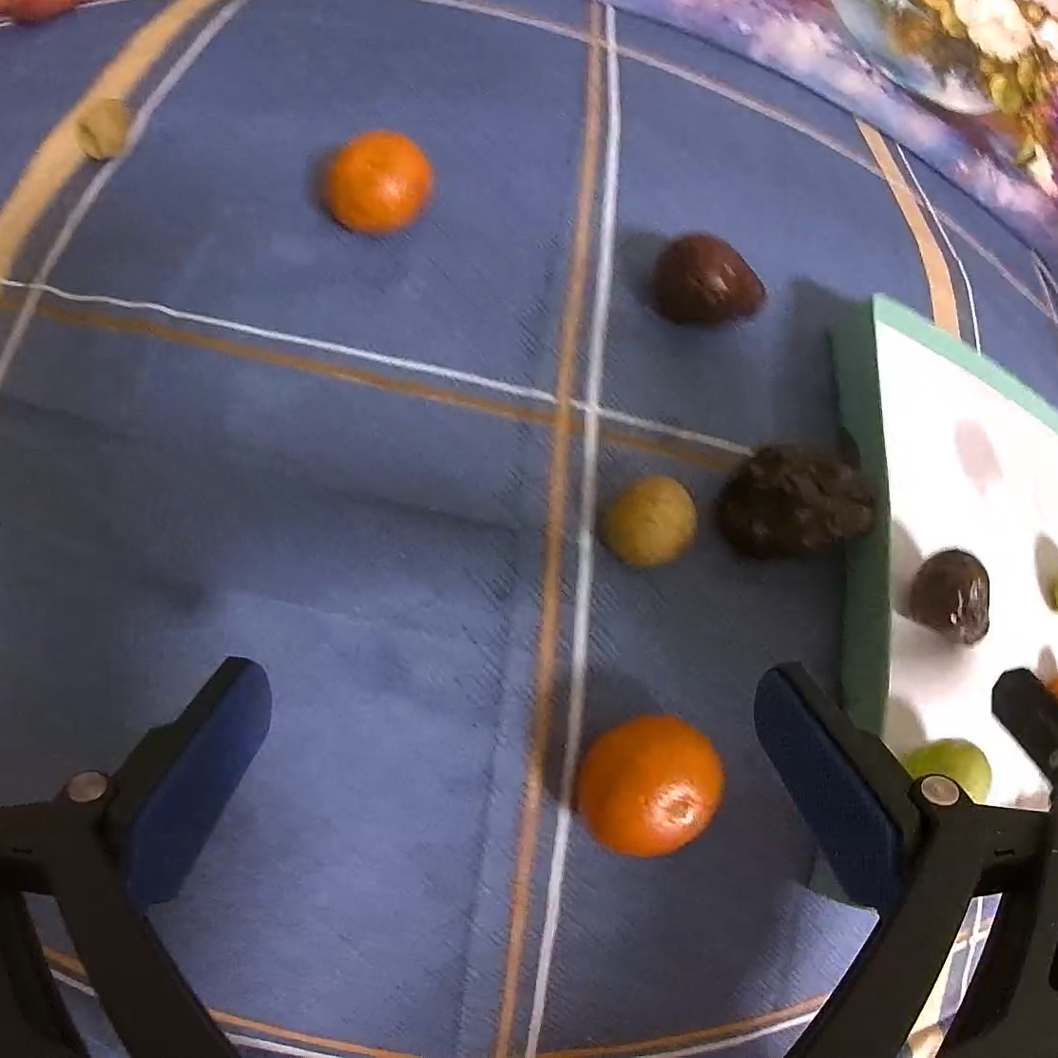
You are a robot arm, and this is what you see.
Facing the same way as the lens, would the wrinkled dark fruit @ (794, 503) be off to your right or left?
right
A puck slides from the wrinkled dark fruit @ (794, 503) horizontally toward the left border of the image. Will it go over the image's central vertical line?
yes
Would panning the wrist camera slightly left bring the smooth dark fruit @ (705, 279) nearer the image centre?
no
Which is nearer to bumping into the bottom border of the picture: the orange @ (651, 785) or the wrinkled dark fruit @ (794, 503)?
the orange
